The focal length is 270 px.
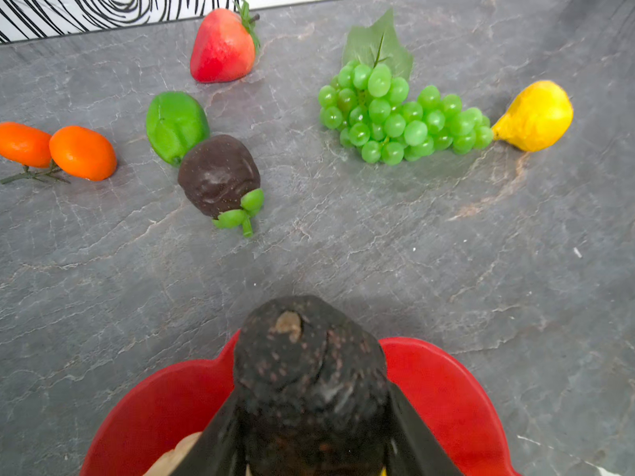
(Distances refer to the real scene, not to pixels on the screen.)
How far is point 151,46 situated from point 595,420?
53.6 cm

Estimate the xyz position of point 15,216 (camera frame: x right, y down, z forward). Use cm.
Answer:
(-26.4, -1.7, 23.2)

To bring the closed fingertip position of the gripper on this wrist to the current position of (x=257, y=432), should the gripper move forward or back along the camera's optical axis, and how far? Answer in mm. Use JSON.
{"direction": "back", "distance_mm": 24}

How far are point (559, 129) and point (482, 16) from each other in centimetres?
22.3

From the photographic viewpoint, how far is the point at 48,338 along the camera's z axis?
19.6cm

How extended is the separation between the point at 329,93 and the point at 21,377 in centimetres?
31.6

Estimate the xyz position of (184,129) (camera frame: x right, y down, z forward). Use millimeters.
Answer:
(-111, -84, 222)

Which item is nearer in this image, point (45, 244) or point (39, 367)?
point (39, 367)

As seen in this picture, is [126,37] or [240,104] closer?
[240,104]

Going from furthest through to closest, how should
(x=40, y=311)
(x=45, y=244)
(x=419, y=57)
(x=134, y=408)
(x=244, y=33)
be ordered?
(x=419, y=57)
(x=244, y=33)
(x=45, y=244)
(x=40, y=311)
(x=134, y=408)

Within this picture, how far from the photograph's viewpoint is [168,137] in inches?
8.66

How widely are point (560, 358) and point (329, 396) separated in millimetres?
229

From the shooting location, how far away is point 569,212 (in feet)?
0.815

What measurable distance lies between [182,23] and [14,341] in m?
0.360

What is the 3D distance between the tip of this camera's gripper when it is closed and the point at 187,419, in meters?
0.105

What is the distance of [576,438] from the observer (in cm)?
17.9

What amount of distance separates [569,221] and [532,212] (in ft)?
0.110

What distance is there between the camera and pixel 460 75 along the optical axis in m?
0.317

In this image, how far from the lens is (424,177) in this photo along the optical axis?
259mm

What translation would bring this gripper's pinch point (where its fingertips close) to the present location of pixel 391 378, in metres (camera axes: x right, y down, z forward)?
(0.045, 0.027, 0.066)

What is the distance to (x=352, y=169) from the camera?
0.260 metres

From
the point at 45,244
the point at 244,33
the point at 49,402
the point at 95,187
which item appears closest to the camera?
the point at 49,402

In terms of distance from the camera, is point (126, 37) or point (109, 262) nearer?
point (109, 262)

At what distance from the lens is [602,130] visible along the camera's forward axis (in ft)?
0.947

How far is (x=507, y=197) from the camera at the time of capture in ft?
0.830

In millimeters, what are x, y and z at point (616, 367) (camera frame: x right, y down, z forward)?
(224, 90, 197)

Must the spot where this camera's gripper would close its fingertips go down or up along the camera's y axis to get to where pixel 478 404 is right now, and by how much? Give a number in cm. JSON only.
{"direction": "down", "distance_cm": 3.2}
